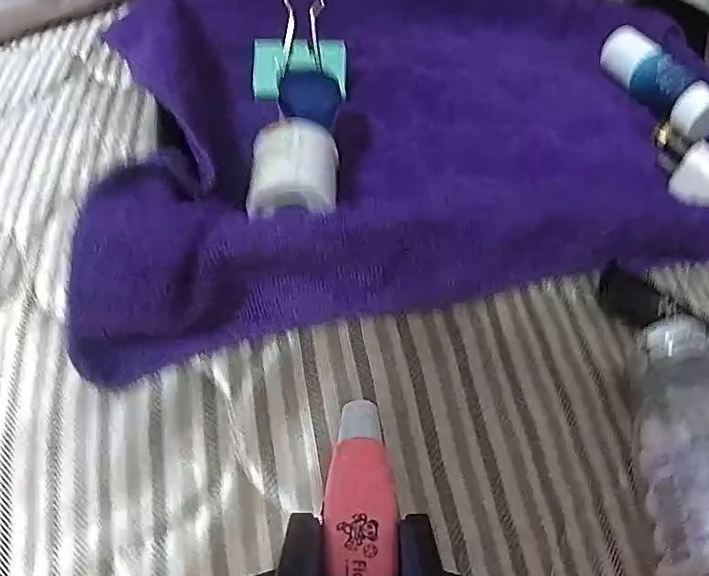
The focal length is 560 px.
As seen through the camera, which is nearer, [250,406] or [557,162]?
[250,406]

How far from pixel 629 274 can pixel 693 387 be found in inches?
2.32

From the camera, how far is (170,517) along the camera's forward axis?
5.22 inches

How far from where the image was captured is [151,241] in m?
0.135

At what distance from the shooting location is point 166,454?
144 mm

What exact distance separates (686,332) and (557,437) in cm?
5.6

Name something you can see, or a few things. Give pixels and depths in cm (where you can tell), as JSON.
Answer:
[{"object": "purple towel", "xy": [458, 211], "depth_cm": 16.3}, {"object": "teal binder clip", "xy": [300, 65]}, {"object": "white-and-blue bottle", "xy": [295, 156], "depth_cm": 17.8}]

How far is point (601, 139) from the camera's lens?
263 millimetres

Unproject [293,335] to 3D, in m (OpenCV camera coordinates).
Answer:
(-0.019, 0.014, 0.173)

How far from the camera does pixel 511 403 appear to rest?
166mm

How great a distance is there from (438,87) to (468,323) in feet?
0.469

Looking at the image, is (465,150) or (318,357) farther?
(465,150)

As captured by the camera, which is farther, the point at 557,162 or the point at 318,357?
the point at 557,162

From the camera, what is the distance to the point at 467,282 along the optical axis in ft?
0.590

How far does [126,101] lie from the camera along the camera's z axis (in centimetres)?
25.0

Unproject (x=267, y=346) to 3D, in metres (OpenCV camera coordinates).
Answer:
(-0.027, 0.018, 0.170)

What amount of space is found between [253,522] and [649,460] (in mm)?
117

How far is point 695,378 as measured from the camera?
0.148 metres
